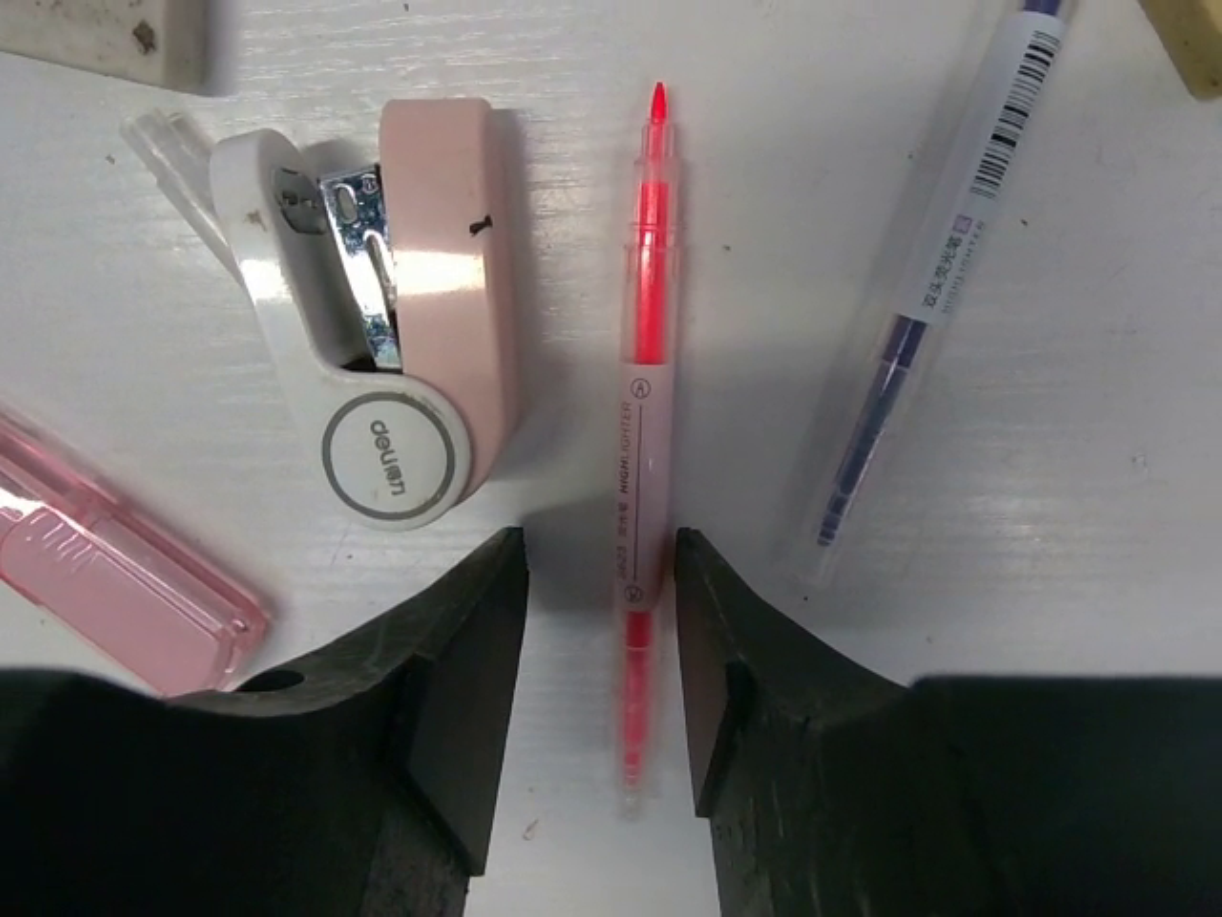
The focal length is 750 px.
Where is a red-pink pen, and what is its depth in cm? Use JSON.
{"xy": [648, 413], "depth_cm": 13.6}
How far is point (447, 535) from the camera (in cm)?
15.1
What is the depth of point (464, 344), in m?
0.117
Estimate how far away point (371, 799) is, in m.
0.064
